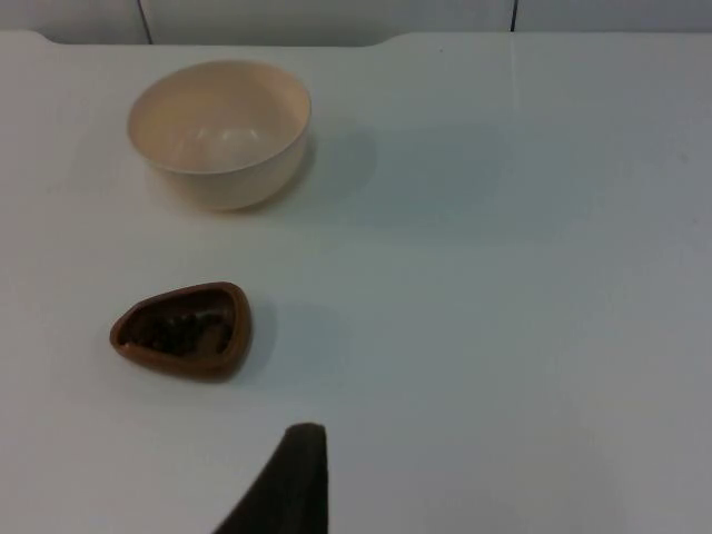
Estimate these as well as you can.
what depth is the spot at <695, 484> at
39.6 centimeters.

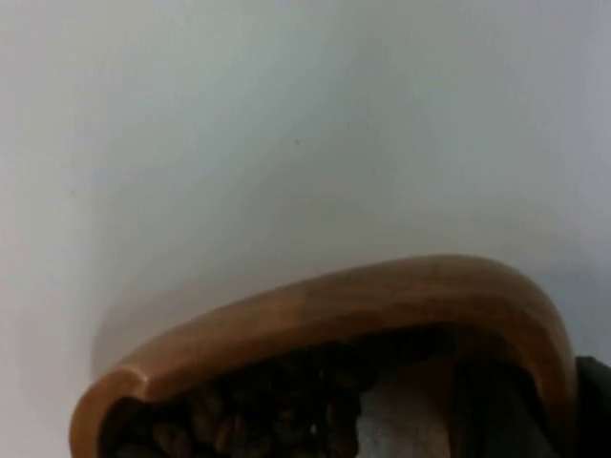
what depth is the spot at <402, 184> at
12.2 centimeters.

